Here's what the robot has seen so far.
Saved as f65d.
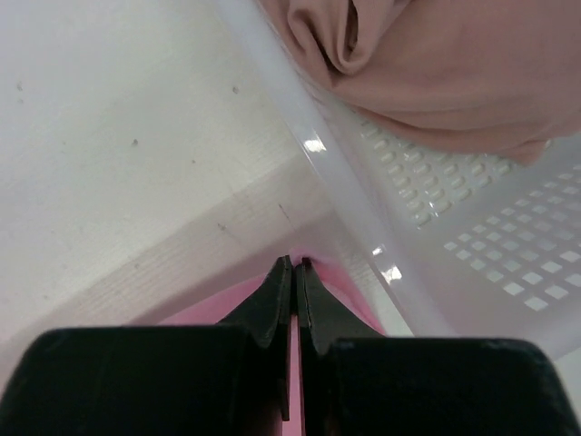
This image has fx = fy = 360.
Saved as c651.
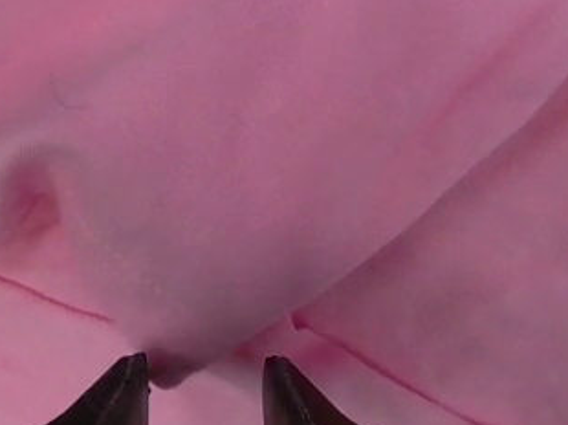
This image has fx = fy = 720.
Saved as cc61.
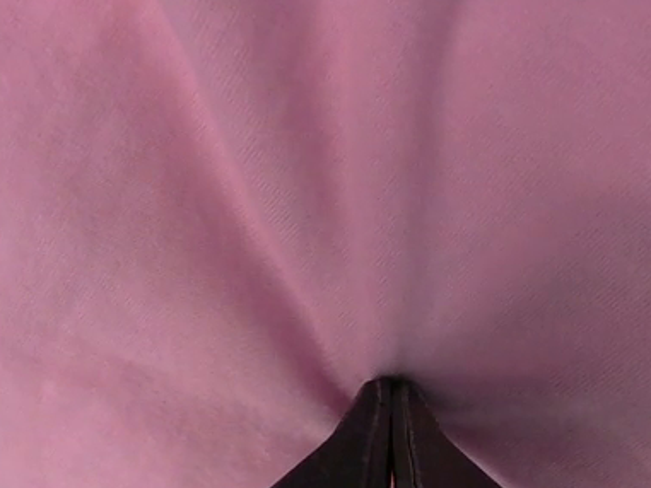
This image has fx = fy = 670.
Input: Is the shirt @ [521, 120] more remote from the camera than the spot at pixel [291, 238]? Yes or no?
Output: No
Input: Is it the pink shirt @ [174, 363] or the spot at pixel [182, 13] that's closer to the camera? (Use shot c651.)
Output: The spot at pixel [182, 13] is closer.
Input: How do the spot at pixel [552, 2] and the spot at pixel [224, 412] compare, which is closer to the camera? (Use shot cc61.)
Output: The spot at pixel [552, 2] is in front.
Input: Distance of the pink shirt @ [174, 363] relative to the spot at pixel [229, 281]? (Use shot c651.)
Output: That's roughly 3.1 cm.
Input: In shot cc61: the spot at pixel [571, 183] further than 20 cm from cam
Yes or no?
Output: No
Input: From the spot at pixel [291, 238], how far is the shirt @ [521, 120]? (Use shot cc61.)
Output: ~4.8 cm
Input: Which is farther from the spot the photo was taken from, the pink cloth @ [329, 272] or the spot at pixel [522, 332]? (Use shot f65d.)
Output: The pink cloth @ [329, 272] is deeper.
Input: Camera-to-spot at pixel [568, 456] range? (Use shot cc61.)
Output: Around 12.7 cm.
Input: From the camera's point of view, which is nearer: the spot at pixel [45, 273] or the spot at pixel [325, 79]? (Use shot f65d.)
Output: The spot at pixel [325, 79] is closer to the camera.
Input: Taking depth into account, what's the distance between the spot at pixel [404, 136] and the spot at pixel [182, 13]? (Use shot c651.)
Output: Looks like 4.3 cm.
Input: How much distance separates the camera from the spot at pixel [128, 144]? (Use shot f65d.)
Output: Its depth is about 23.5 cm.
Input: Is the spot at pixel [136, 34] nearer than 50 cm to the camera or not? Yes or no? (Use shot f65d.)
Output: Yes
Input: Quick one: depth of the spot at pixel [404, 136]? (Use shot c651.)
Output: Its depth is about 12.1 cm.
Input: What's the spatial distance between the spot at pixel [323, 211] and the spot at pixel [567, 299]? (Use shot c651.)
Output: About 5.4 cm.
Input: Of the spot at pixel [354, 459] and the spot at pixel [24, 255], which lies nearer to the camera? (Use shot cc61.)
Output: The spot at pixel [354, 459] is closer to the camera.
